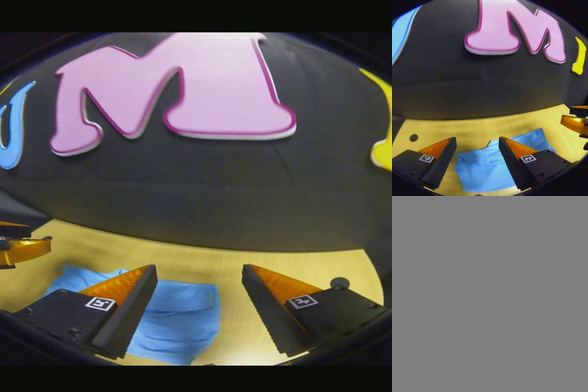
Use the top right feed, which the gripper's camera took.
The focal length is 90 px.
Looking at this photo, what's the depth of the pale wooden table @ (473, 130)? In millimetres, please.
340
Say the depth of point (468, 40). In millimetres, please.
116
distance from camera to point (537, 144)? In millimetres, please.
265
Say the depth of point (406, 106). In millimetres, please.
207
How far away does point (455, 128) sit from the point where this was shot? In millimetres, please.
339
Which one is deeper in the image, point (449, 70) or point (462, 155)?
point (462, 155)
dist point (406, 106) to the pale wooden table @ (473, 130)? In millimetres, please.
298
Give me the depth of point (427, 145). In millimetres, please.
232
